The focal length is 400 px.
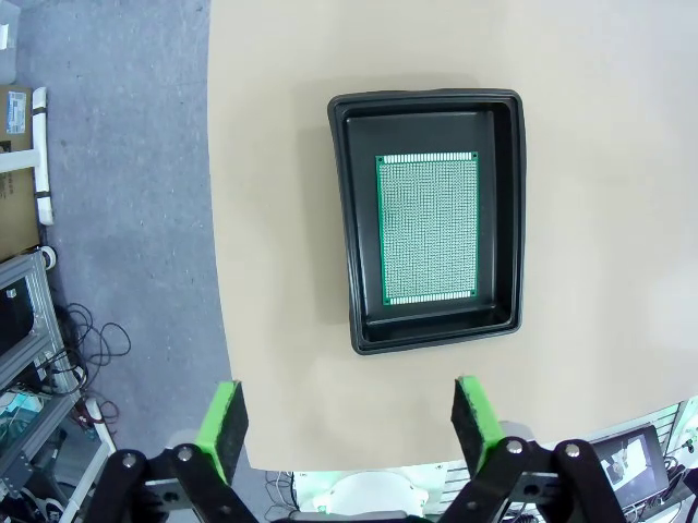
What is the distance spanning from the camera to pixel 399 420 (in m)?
0.359

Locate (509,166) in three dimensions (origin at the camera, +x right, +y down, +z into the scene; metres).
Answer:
(0.119, -0.074, 0.268)

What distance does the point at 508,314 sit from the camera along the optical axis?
0.300m

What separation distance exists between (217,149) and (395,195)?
0.139 m

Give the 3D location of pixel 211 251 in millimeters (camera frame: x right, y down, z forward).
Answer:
(-437, -48, 1191)

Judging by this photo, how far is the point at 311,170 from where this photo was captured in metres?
0.284

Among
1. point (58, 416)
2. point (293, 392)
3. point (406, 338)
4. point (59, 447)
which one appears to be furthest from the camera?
point (59, 447)

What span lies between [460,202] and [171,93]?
3.535ft

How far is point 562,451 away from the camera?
95 mm

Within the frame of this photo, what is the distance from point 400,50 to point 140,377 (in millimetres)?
1493

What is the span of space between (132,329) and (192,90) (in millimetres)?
853

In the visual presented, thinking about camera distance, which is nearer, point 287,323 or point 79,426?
point 287,323

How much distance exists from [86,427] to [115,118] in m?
1.354

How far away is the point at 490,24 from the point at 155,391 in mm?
1561

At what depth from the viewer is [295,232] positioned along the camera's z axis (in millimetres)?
298

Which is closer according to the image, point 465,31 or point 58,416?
point 465,31

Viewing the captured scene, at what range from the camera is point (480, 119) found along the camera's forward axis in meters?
0.275

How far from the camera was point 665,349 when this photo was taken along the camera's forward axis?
0.364 metres

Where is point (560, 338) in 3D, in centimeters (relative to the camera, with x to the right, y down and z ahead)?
(20.7, 7.1, 34.3)

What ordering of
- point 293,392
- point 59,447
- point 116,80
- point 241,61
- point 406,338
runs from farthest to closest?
point 59,447, point 116,80, point 293,392, point 406,338, point 241,61

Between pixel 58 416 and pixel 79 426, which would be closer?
pixel 58 416

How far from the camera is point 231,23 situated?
245 millimetres

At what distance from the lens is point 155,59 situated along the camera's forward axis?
0.991m
